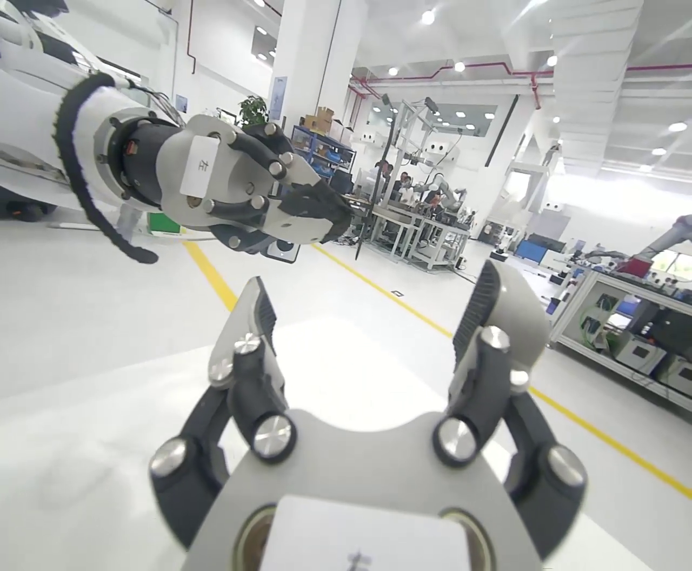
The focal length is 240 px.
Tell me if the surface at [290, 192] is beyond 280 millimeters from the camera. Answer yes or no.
no
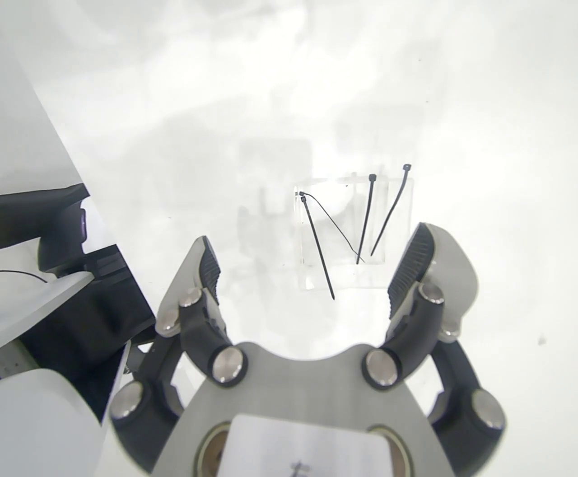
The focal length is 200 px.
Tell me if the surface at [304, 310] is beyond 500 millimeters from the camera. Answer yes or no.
no
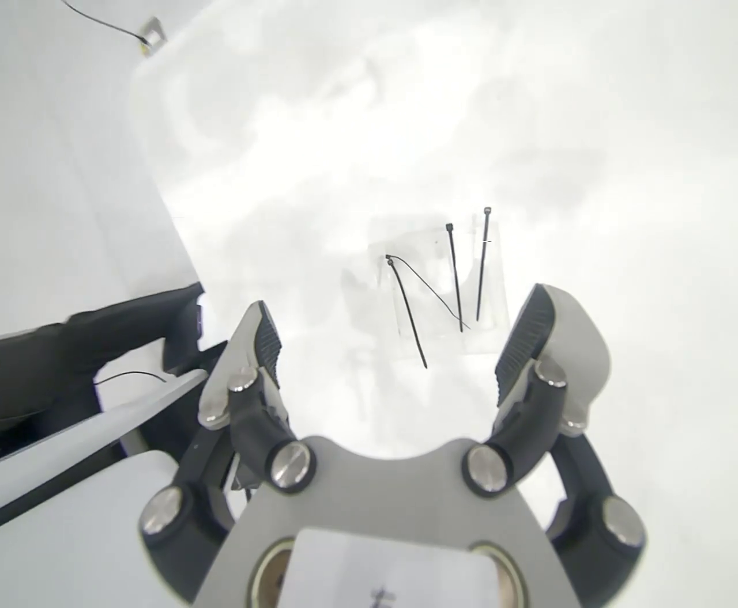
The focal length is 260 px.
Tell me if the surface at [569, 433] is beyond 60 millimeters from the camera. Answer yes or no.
yes
